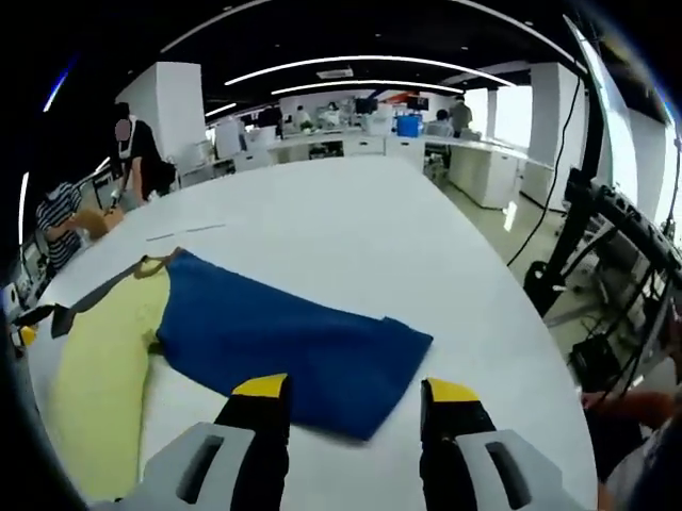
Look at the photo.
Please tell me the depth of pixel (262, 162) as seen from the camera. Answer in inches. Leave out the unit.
78.1
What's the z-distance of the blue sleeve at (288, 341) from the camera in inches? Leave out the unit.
6.9
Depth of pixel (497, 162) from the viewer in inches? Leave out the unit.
75.7
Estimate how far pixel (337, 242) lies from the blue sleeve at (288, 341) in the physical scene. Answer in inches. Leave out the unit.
6.5
